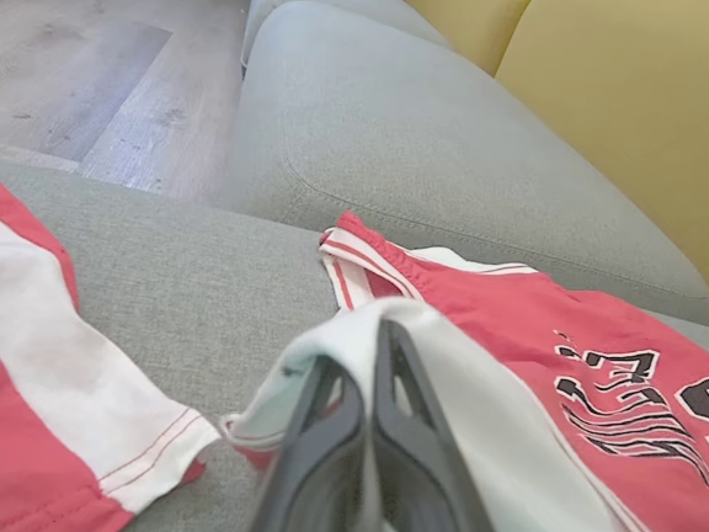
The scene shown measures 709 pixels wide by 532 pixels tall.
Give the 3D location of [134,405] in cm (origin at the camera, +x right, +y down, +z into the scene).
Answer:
(-7.2, 4.6, 19.6)

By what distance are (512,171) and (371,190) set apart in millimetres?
215

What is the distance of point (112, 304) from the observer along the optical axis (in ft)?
0.814

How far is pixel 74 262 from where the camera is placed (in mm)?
265

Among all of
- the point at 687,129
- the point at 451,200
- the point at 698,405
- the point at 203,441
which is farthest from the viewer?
the point at 687,129

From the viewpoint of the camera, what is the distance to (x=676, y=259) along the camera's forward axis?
719 mm

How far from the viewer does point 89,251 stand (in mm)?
279

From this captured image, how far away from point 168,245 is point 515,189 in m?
0.453

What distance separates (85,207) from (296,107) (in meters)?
0.432

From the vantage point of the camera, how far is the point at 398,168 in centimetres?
61.1

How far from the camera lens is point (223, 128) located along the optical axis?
1.529m

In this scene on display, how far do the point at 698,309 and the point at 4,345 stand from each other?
28.07 inches

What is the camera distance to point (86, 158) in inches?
45.36

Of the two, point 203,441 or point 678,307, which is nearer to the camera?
point 203,441

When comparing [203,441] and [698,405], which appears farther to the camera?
[698,405]

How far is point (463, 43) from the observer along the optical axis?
1779 mm

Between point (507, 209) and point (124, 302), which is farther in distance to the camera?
point (507, 209)

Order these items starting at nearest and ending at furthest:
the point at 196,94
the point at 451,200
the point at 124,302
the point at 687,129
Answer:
1. the point at 124,302
2. the point at 451,200
3. the point at 687,129
4. the point at 196,94

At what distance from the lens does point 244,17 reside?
2.747 metres

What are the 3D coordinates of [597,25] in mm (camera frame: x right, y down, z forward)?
(481, -476, 1194)

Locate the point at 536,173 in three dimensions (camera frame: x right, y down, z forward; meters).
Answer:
(0.219, -0.111, 0.726)

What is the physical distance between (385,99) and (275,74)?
0.192 metres

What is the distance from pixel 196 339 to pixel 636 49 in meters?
1.057
